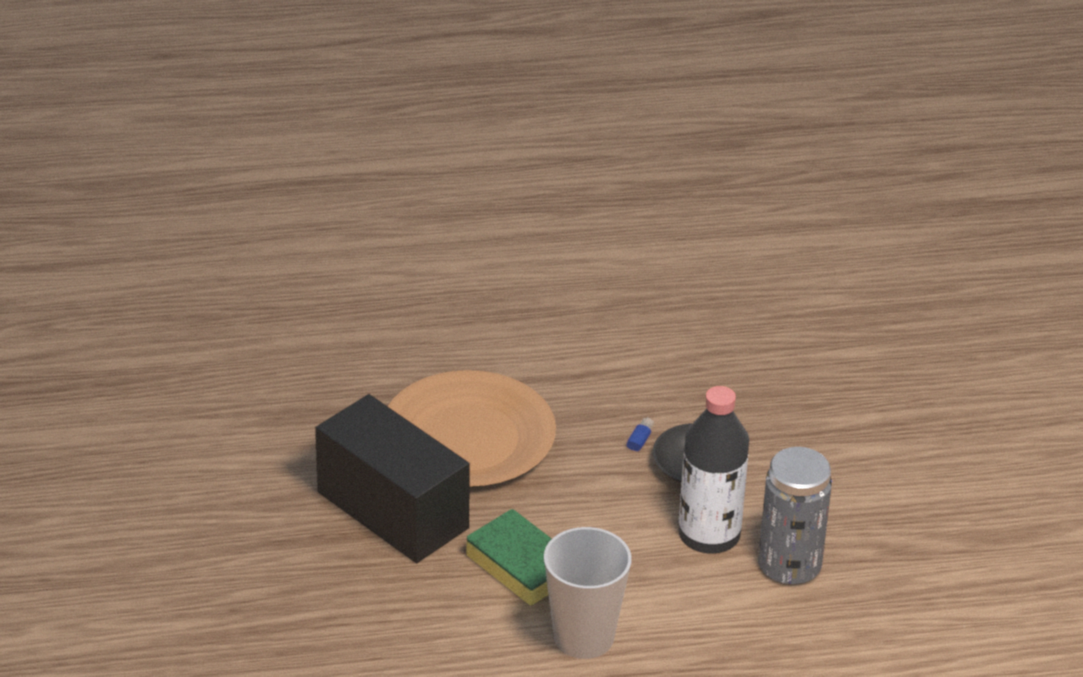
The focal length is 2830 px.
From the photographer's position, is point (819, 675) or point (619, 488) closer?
point (819, 675)

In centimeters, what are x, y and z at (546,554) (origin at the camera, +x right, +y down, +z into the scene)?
(0.5, 21.6, 283.2)

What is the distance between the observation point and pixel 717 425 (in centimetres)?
290.8

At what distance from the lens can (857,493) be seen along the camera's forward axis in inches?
121.20

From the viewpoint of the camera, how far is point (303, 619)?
2913 mm

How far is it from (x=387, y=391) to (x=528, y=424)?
6.76 inches

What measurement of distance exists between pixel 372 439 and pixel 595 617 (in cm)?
32.7

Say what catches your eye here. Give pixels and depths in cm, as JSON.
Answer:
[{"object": "cup", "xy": [585, 589], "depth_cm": 279.8}, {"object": "plate", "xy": [481, 421], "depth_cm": 315.1}]

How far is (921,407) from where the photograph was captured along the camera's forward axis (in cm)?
319.1

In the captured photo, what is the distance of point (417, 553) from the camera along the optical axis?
296.9cm

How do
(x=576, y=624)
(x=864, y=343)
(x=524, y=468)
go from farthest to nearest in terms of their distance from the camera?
1. (x=864, y=343)
2. (x=524, y=468)
3. (x=576, y=624)

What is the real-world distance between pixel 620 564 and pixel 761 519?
24.5 cm

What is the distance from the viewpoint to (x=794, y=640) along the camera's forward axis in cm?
290.6

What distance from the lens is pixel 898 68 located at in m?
3.711

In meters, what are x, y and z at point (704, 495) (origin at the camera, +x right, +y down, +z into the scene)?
(0.170, 0.163, 2.950)

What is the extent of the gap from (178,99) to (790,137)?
0.783 meters

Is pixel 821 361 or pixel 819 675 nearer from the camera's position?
pixel 819 675

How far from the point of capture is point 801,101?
3.648m
